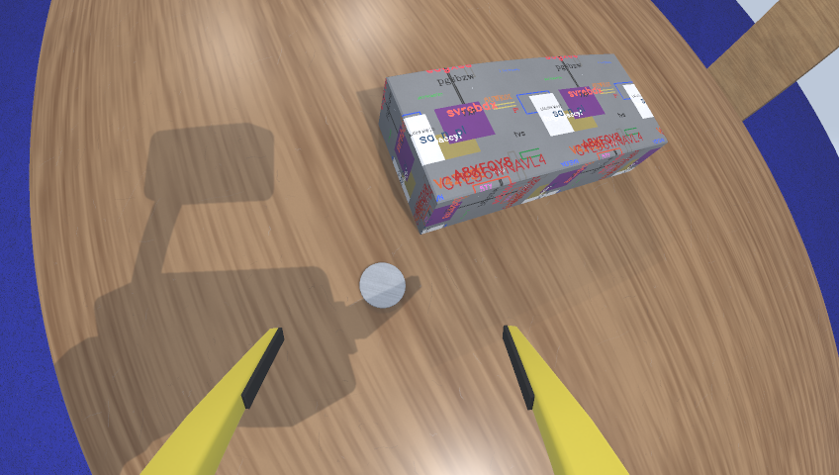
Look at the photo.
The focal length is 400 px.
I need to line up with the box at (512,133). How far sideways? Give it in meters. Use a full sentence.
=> The left/right gap between the gripper fingers and the box measures 0.057 m right.
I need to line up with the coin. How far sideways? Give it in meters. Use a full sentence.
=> The left/right gap between the gripper fingers and the coin measures 0.008 m left.
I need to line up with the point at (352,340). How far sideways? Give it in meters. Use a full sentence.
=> The left/right gap between the gripper fingers and the point at (352,340) measures 0.023 m left.
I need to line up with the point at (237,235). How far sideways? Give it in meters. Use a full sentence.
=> The left/right gap between the gripper fingers and the point at (237,235) measures 0.086 m left.
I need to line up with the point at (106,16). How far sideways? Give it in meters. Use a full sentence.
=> The left/right gap between the gripper fingers and the point at (106,16) measures 0.256 m left.
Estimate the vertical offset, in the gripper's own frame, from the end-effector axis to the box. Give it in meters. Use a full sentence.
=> Measured in the wrist cam image, the box's vertical distance from the end effector's aim line is 0.065 m up.
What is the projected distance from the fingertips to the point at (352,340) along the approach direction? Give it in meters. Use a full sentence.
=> The axial distance from the jaws to the point at (352,340) is 0.047 m.
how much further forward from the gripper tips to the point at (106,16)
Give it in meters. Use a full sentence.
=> Ignoring sideways offset, the point at (106,16) is ahead of the fingertips along the approach axis by 0.158 m.
